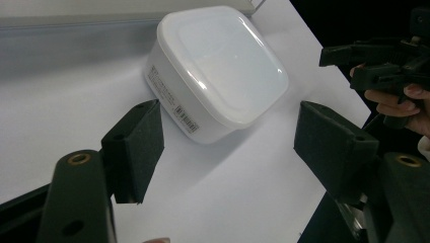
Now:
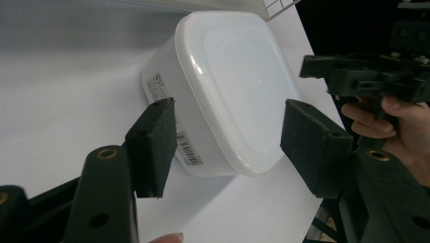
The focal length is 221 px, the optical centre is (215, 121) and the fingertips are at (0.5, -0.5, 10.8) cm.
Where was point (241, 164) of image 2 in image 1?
[234, 123]
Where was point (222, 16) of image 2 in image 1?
[193, 13]
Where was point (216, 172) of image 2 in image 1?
[218, 133]
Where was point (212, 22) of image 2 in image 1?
[185, 19]
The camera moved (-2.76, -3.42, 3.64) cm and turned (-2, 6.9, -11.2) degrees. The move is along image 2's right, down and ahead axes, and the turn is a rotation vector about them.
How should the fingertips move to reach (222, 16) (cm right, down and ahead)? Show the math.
Match in image 1: (193, 13)
Lens distortion: small
With the camera's turn undone = (193, 13) rotated by (2, -6.9, 11.2) degrees = (188, -3)
Parallax in x = 188 - 222 = -34 px
Pixels from centre = 188 - 215 = -27 px
Depth = (focal length * move right - pixels from centre * move ahead) / parallax = (221 * (-2.76) - (-27) * 3.64) / (-34) = (-609.96 - (-98.28)) / (-34) = -511.68 / (-34) = 15.0 cm
Right of the camera = (x - centre x) * depth / focal length = (222 - 215) * 15.0 / 221 = 0.5 cm
Down from the camera = (y - centre y) * depth / focal length = (16 - 121) * 15.0 / 221 = -7.1 cm
From the fingertips = (right, down, depth) - fingertips = (0.5, -7.1, 15.0) - (0.5, -0.5, 10.8) = (0.0, -6.6, 4.2) cm
Would the fingertips close on that exact spot? no
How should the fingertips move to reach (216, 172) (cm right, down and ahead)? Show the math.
Match in image 1: (218, 133)
Lens distortion: small
With the camera's turn undone = (218, 133) rotated by (2, -6.9, 11.2) degrees = (190, 123)
Parallax in y = 123 - 172 = -49 px
Pixels from centre = 123 - 121 = 2 px
Depth = (focal length * move down - pixels from centre * move ahead) / parallax = (221 * (-3.42) - 2 * 3.64) / (-49) = (-755.82 - 7.28) / (-49) = -763.1 / (-49) = 15.6 cm
Right of the camera = (x - centre x) * depth / focal length = (216 - 215) * 15.6 / 221 = 0.1 cm
Down from the camera = (y - centre y) * depth / focal length = (172 - 121) * 15.6 / 221 = 3.6 cm
From the fingertips = (right, down, depth) - fingertips = (0.1, 3.6, 15.6) - (0.5, -0.5, 10.8) = (-0.4, 4.1, 4.8) cm
Would the fingertips close on that exact spot? no
